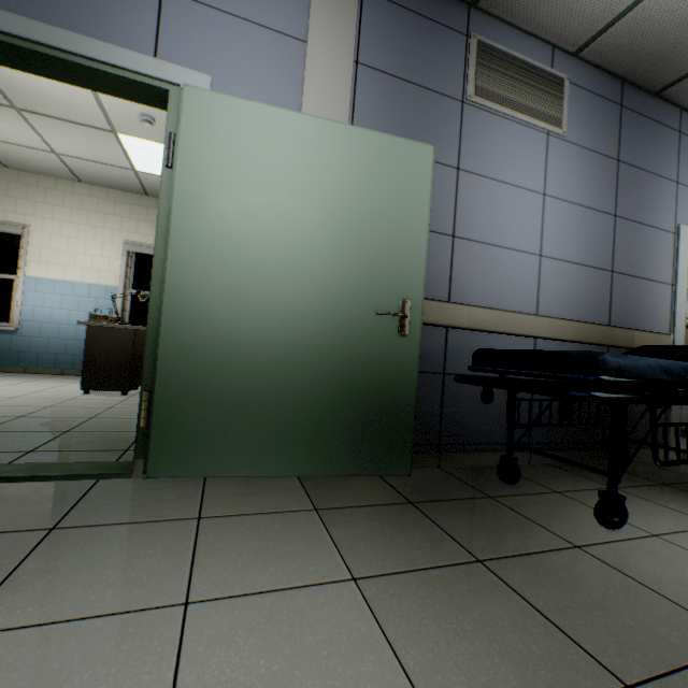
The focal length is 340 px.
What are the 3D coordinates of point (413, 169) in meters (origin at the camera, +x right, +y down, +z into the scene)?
(0.42, -1.06, 2.09)

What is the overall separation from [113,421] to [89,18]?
2672 millimetres

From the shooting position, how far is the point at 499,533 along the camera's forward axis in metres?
1.50

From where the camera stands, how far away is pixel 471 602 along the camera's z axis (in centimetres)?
105

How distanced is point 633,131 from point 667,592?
364 cm

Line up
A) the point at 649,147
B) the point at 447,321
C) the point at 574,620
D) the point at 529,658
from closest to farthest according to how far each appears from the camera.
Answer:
the point at 529,658
the point at 574,620
the point at 447,321
the point at 649,147

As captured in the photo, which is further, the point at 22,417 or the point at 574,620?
the point at 22,417

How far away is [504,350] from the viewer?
1937 mm

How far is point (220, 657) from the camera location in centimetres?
80

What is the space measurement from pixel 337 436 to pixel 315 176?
4.85 feet

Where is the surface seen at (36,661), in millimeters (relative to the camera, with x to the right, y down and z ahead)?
(-676, 697, 755)

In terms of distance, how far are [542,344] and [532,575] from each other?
1921mm

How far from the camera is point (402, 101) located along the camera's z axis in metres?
2.31

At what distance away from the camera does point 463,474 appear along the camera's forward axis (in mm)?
2264

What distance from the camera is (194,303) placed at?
1.78m

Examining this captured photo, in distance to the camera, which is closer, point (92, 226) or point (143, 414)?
point (143, 414)

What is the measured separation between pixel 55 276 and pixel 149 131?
325cm

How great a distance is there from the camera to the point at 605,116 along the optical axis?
295 centimetres

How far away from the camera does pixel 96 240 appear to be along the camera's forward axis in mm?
5980

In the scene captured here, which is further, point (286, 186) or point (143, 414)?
point (286, 186)

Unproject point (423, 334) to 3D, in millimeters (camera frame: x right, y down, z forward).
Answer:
(541, -63, 2357)

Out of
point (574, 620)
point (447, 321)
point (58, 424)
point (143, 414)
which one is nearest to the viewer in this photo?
point (574, 620)

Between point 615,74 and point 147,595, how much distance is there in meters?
4.63
